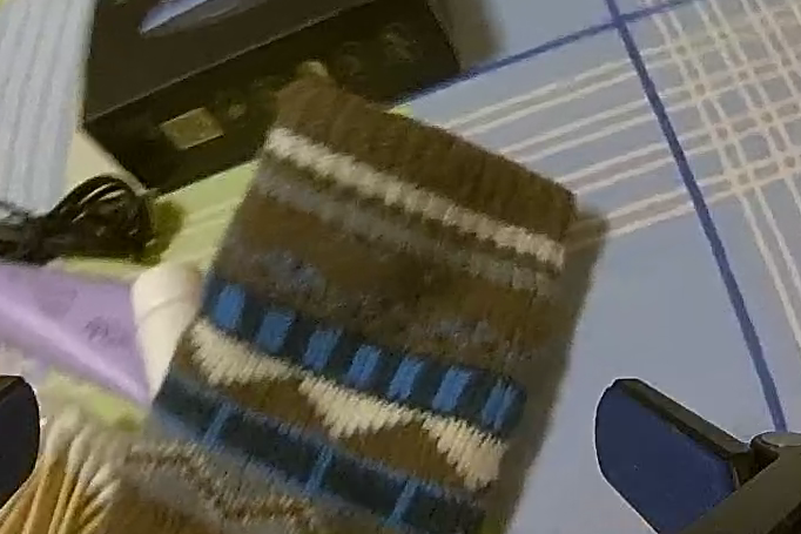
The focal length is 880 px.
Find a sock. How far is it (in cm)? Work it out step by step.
Location: (316, 462)
Endpoints: (194, 321), (503, 453)
Span in the image = √((503 − 194)² + (453 − 321)²) = 336 px
Physical span ≈ 8.5 cm
Distance from the camera = focal length × physical span ÷ span in the image = 880 × 8.5 ÷ 336 = 22.3 cm
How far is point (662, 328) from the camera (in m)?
0.218
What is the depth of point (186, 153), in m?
0.312
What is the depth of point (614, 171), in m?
0.251
